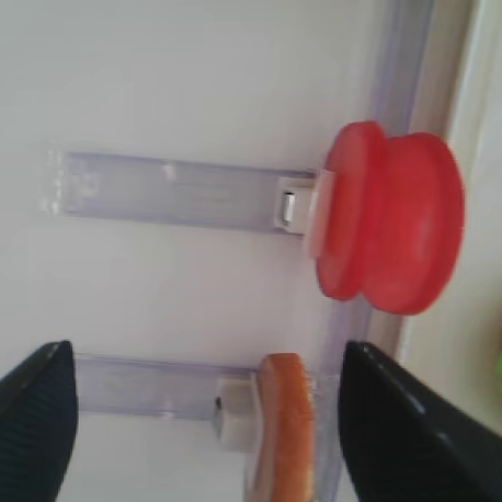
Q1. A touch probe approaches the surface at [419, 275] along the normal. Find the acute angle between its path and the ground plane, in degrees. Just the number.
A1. 62

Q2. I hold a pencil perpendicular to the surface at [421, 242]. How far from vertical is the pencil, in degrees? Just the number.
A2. 41

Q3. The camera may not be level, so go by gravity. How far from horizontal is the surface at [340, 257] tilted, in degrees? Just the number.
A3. 81

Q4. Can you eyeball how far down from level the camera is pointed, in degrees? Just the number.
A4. 75

